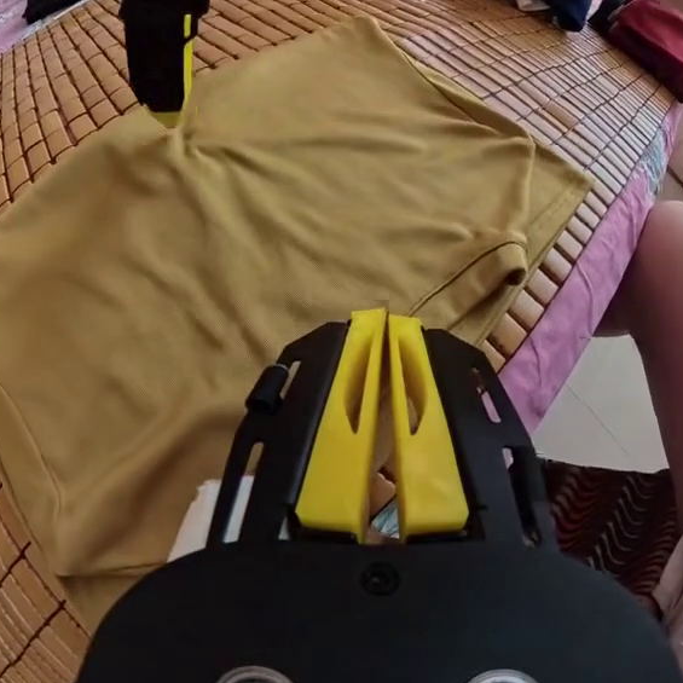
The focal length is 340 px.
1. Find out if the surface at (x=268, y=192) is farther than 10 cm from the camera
Yes.
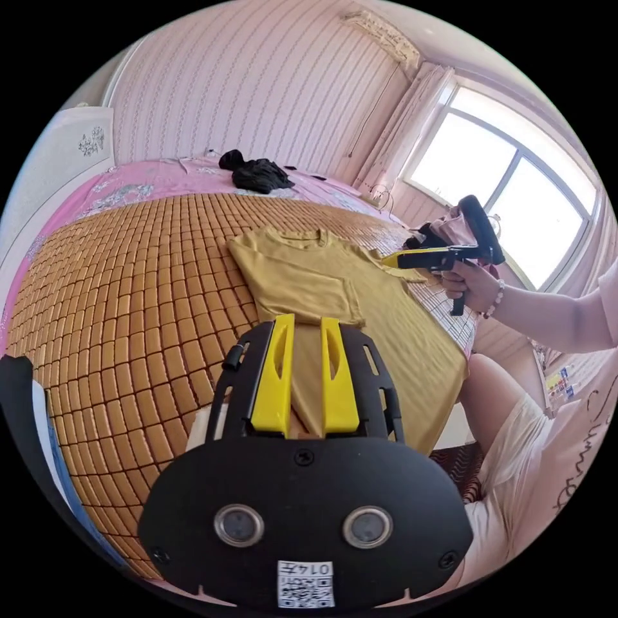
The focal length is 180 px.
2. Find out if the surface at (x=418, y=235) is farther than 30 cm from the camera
Yes.
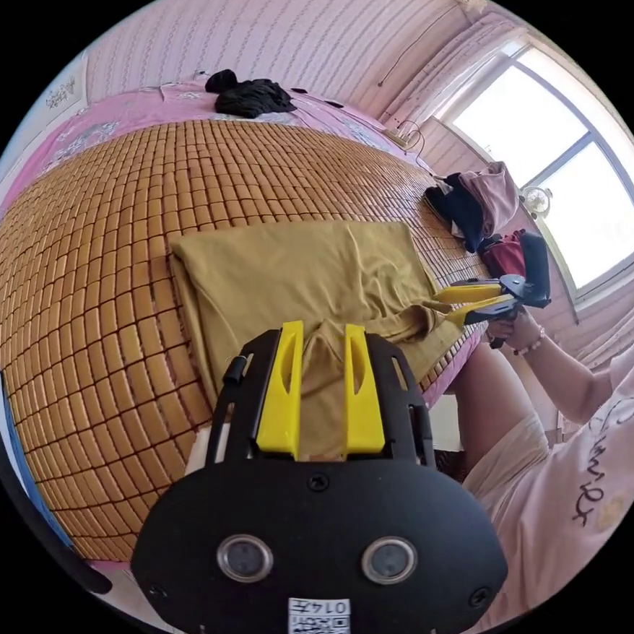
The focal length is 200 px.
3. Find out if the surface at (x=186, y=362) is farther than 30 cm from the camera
No.
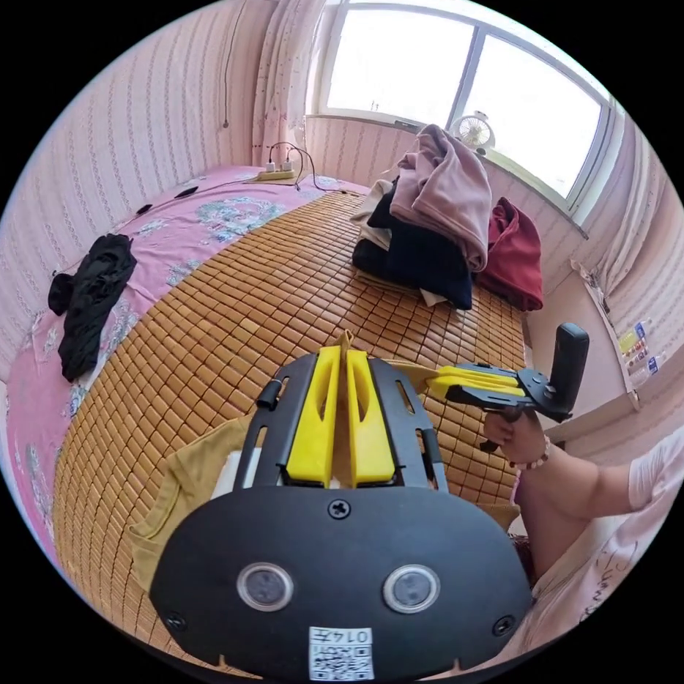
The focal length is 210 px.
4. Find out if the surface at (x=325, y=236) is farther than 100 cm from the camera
No.
